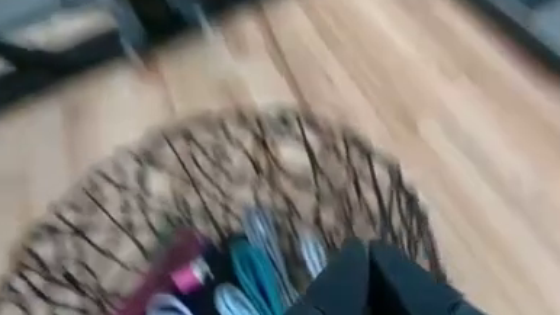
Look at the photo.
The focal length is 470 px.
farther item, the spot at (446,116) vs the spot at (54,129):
the spot at (54,129)
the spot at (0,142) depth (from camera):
0.645 m
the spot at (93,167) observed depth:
0.571 m
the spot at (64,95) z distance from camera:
0.673 m
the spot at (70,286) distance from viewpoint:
0.469 m
